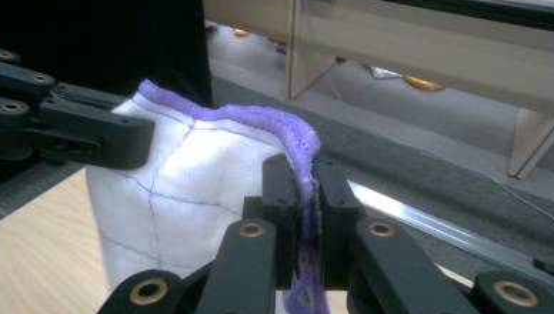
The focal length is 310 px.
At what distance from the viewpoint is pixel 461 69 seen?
1274 millimetres

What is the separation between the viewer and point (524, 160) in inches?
51.76

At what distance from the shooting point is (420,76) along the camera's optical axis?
1.388 m

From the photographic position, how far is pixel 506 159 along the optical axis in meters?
1.463

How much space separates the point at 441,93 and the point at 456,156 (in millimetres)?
583

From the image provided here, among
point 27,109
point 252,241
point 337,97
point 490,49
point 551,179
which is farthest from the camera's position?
point 337,97

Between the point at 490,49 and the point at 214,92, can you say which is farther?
the point at 214,92

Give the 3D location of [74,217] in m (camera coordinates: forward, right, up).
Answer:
(0.461, -0.309, -0.093)

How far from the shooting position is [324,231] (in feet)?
0.259

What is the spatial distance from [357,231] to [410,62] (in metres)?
1.481

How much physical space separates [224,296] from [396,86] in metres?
2.085

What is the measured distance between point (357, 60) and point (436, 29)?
36.2 cm

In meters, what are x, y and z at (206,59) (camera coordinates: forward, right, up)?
(1.364, -0.313, 0.433)

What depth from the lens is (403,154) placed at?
147.9cm

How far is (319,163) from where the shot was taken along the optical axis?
0.325 feet

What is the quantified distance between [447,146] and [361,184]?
0.533 meters

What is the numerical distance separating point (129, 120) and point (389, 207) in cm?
123.8

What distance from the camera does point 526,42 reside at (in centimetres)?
110.7

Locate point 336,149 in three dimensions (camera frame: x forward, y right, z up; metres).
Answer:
(1.502, 0.284, 0.037)

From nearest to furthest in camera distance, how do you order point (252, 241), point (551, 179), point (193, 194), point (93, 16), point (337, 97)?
1. point (252, 241)
2. point (193, 194)
3. point (93, 16)
4. point (551, 179)
5. point (337, 97)

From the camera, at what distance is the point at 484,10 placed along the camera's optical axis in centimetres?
72.6

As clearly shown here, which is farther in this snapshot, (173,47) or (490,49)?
(173,47)

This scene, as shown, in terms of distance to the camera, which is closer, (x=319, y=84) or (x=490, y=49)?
(x=490, y=49)
